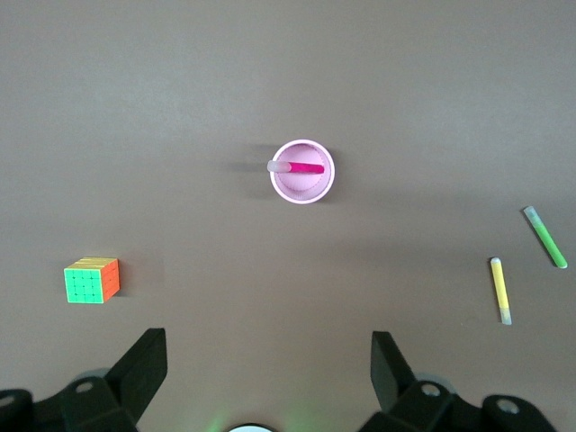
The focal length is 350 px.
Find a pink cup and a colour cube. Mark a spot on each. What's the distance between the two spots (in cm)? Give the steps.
Pink cup: at (299, 188), depth ≈ 58.5 cm
Colour cube: at (93, 278), depth ≈ 56.0 cm
Gap in the image plane ≈ 36.5 cm
Depth gap = 58.5 - 56.0 = 2.5 cm
Total distance = √(gap in the image plane² + depth gap²) = √(36.5² + 2.5²) = 36.6 cm
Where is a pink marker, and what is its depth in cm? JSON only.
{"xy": [274, 166], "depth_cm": 47.6}
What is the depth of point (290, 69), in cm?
55.1
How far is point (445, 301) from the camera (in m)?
0.636
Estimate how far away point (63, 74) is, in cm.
55.0
